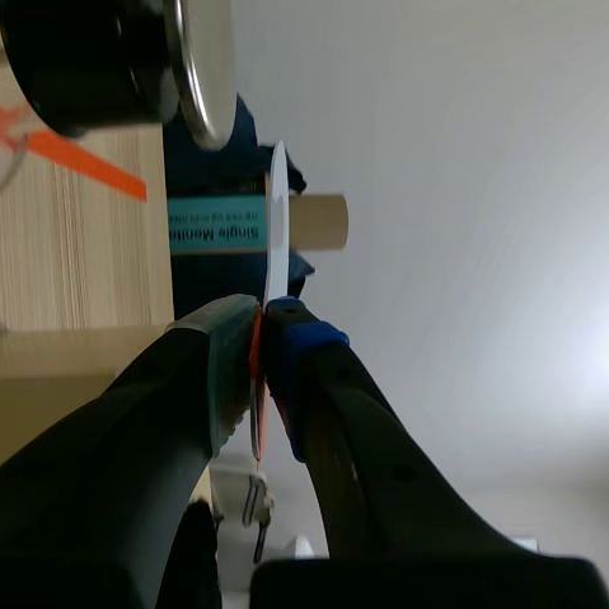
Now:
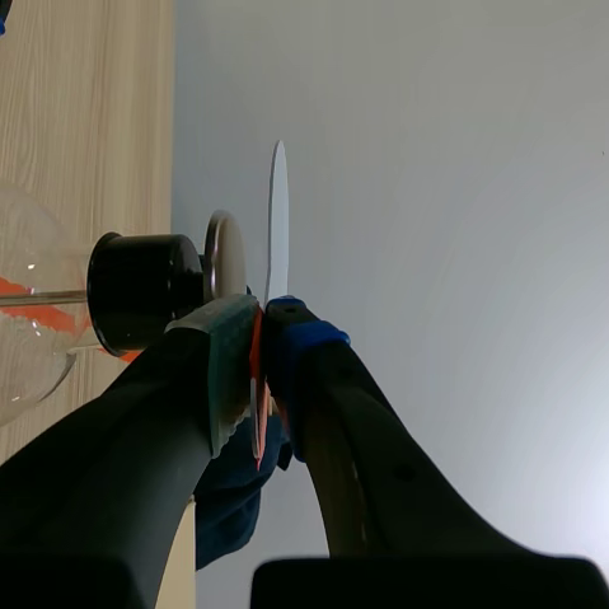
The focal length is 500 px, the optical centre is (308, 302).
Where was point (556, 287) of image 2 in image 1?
[589, 118]
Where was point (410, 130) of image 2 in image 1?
out of view
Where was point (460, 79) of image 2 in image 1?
out of view
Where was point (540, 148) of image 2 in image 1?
out of view
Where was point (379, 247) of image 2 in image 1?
[396, 69]
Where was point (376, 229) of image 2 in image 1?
[394, 47]
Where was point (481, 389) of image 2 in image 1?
[494, 229]
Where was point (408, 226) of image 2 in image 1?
[431, 43]
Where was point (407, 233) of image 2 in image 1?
[429, 51]
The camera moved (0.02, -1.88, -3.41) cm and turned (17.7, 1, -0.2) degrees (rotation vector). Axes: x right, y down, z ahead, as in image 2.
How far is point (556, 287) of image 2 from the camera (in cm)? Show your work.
Match in image 1: (589, 118)
Lens distortion: small
With the camera's turn undone = (589, 118) rotated by (-17.7, -1, 0.2) degrees = (562, 282)
Disparity in x = 562 − 556 = 6 px, too small to triangulate
Depth ≈ 118.2 cm
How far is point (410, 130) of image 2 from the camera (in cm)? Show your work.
Match in image 1: out of view, so can't triangulate
Depth ≈ 101.2 cm
